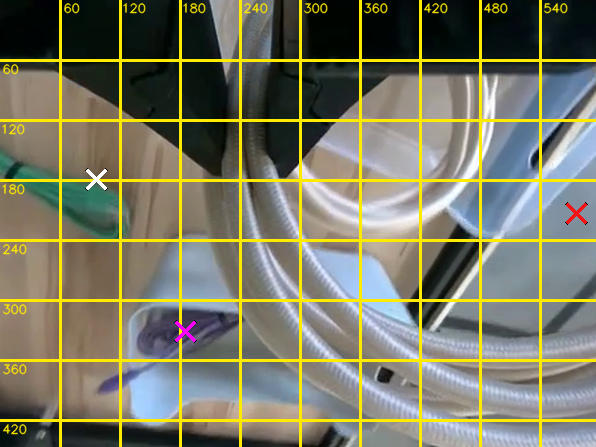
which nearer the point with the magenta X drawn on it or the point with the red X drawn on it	The point with the magenta X drawn on it.
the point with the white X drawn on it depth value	0.278 m.
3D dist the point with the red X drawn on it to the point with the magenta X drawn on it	1.548 m.
